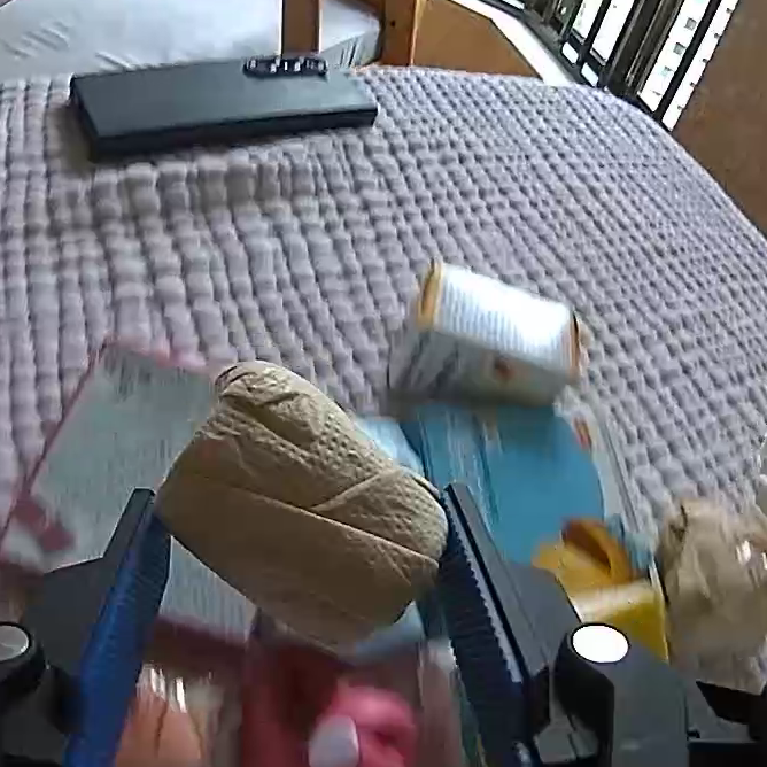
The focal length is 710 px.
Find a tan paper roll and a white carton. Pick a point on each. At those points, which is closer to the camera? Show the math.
Tan paper roll: at (301, 503), depth ≈ 10.1 cm
White carton: at (490, 336), depth ≈ 23.9 cm
Compare the depths: 10.1 < 23.9
Closer: tan paper roll
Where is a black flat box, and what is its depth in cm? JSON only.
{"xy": [221, 113], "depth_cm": 34.2}
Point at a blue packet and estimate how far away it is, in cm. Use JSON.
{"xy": [519, 480], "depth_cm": 22.4}
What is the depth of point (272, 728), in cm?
16.7
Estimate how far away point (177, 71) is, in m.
0.365
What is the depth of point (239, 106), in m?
0.349
